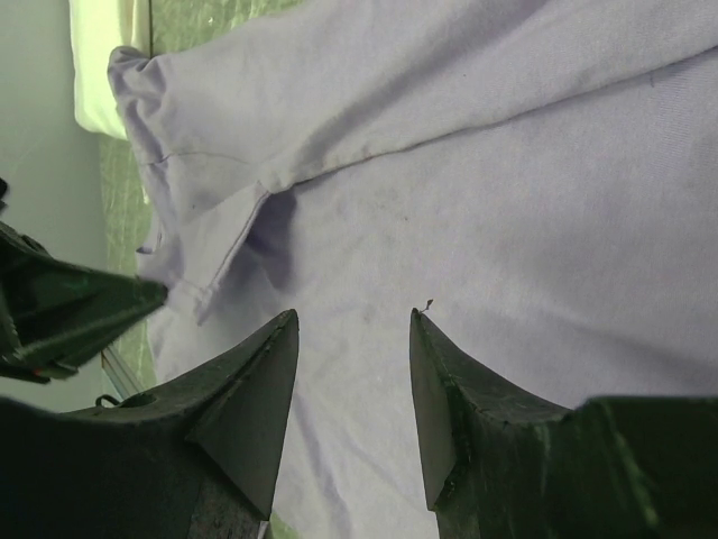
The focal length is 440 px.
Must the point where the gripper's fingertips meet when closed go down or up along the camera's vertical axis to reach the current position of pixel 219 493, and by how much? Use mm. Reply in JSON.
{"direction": "down", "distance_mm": 20}

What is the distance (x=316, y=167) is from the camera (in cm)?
24.8

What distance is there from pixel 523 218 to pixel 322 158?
120mm

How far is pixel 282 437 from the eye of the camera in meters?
0.126

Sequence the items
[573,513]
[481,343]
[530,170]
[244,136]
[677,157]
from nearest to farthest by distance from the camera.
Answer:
[573,513] → [677,157] → [530,170] → [481,343] → [244,136]

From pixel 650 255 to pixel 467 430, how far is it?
0.111 meters

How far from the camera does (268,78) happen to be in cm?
27.3

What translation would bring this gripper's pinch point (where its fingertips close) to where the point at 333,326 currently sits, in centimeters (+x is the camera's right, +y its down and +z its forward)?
(-1.5, 1.6, 11.2)

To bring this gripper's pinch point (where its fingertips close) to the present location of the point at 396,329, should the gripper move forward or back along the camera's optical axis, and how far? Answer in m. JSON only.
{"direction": "forward", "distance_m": 0.075}

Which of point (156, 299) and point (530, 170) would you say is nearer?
point (530, 170)

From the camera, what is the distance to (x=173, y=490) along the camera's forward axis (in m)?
0.060

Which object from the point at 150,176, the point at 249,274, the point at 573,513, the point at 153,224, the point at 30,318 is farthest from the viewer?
the point at 153,224

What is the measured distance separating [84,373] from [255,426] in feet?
2.516

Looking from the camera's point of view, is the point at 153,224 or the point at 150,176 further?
the point at 153,224

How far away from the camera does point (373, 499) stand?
25.9cm

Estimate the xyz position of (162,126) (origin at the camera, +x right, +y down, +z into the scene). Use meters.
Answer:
(-0.170, -0.116, 0.361)

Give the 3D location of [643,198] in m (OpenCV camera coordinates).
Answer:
(0.087, -0.022, 0.138)

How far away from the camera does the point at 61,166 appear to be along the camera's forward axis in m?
0.591

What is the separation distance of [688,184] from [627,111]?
29 mm

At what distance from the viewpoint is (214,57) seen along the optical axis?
1.048 ft

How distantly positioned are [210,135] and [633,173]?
0.294m

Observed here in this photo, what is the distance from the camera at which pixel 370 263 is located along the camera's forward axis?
0.757 ft

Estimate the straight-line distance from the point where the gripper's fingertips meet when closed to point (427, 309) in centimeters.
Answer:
6.7

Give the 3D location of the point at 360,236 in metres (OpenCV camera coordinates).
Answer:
(-0.004, -0.016, 0.233)

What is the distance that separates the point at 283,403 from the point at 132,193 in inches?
18.39

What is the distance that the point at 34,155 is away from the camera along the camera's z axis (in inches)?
22.39

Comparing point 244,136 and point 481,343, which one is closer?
point 481,343
